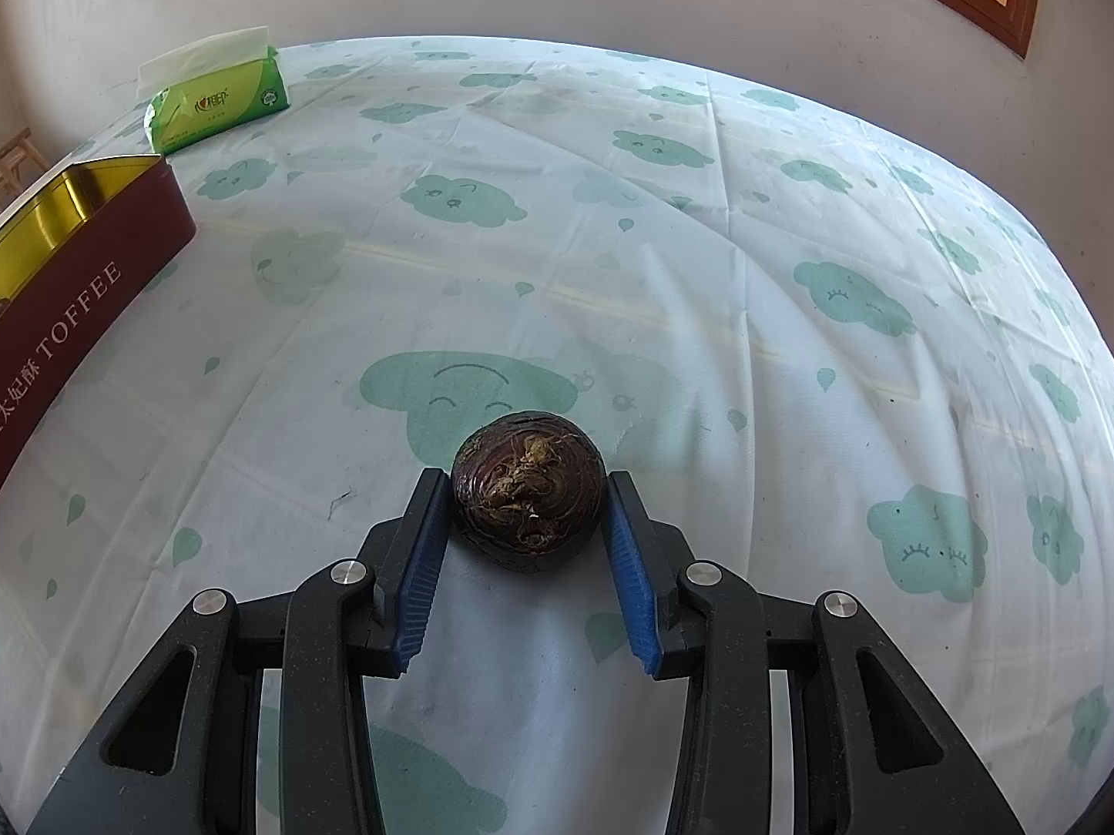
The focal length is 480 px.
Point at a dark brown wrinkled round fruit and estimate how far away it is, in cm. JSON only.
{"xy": [528, 476], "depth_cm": 10.6}
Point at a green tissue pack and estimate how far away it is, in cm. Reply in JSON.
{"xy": [219, 83], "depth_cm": 29.1}
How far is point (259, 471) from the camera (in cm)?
13.1
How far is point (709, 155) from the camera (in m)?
0.27
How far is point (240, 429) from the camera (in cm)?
14.0
